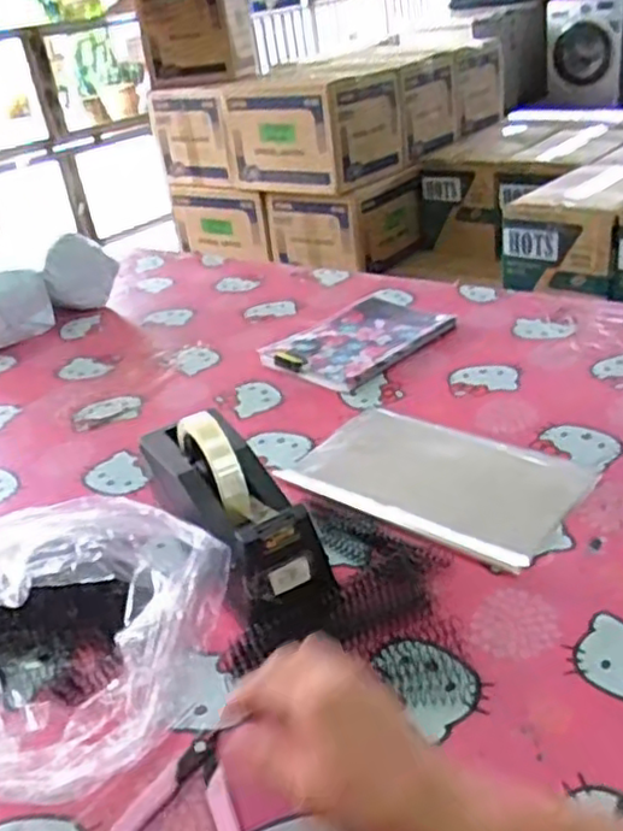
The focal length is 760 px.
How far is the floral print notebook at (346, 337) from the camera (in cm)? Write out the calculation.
Endpoints: (260, 353), (455, 317)
Physical span ~ 25.8 cm
Apparent span = sqrt((455 - 260)**2 + (353 - 317)**2) = 198 px
Distance from the camera = focal length * physical span / apparent span = 760 * 25.8 / 198 = 99.0 cm
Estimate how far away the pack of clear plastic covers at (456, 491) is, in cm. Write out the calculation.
Endpoints: (273, 471), (597, 479)
Physical span ~ 30.2 cm
Apparent span = sqrt((597 - 273)**2 + (479 - 471)**2) = 324 px
Distance from the camera = focal length * physical span / apparent span = 760 * 30.2 / 324 = 70.8 cm
